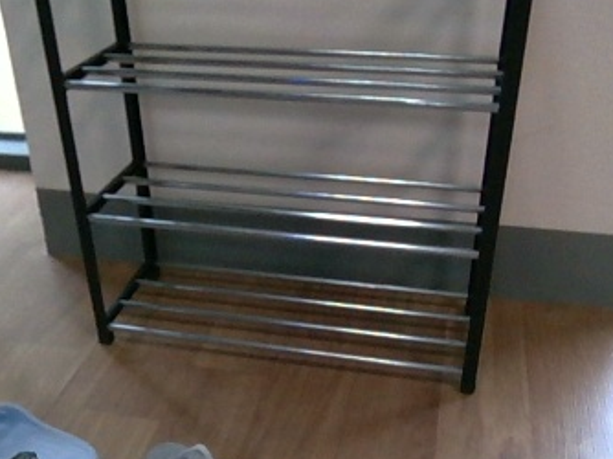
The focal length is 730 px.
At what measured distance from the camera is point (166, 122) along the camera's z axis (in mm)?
1086

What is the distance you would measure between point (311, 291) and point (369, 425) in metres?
0.310

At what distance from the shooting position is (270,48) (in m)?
0.953

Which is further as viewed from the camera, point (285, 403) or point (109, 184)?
point (109, 184)

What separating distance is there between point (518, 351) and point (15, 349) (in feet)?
2.275

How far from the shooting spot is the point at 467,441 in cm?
83.3

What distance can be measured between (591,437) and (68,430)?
24.37 inches

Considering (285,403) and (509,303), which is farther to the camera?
(509,303)

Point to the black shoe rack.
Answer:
(287,122)

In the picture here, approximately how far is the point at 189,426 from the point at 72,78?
44.7 cm

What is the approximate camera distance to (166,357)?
972 mm

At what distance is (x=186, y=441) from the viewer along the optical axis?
32.56 inches

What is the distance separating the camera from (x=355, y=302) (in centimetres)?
110.3

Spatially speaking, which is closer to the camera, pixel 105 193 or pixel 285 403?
pixel 285 403

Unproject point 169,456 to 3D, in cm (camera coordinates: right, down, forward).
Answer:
(-13.5, 22.2, 69.5)

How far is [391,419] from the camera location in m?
0.866

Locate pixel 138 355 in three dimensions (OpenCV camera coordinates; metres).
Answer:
(-0.229, 0.171, 0.977)

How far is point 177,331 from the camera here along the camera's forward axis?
1.023 metres
